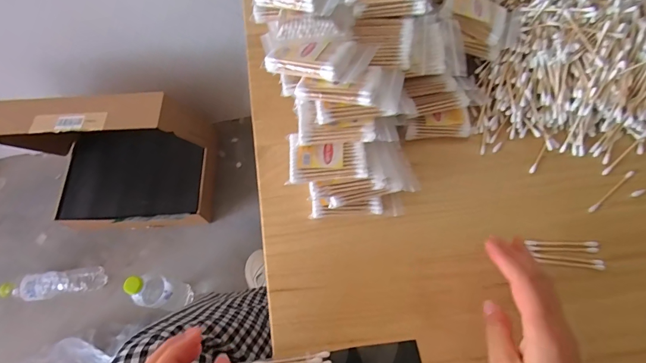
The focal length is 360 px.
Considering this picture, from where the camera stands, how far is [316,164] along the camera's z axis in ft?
1.082

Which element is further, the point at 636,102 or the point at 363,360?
the point at 636,102

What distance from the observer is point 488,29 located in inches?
15.24

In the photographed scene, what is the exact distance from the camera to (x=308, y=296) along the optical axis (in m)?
0.349

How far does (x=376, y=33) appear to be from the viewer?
0.357 meters

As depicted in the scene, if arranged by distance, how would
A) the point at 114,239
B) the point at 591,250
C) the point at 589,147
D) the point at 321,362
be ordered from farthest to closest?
the point at 114,239 → the point at 589,147 → the point at 591,250 → the point at 321,362

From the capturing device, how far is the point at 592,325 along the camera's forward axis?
12.81 inches

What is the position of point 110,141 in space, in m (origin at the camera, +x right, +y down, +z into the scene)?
(-0.532, -0.101, 0.896)

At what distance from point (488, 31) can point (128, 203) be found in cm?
84.9

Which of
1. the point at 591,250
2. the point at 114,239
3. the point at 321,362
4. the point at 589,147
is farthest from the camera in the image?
the point at 114,239

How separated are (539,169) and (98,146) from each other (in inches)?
37.38

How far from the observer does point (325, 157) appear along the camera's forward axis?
1.093 feet

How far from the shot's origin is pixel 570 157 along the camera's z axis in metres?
0.399

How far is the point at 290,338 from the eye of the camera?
0.329m

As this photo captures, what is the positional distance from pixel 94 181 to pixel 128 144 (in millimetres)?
118

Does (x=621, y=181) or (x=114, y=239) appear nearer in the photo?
(x=621, y=181)

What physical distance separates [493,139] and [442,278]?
0.567 ft

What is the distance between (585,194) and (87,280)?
0.987 metres

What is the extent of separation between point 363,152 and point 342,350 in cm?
18.2

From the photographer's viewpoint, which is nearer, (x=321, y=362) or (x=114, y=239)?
(x=321, y=362)

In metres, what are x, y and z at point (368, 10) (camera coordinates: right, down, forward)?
(0.046, -0.172, 0.360)

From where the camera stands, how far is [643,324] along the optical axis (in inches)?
12.90

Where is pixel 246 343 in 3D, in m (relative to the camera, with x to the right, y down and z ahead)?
(-0.100, 0.210, 0.466)
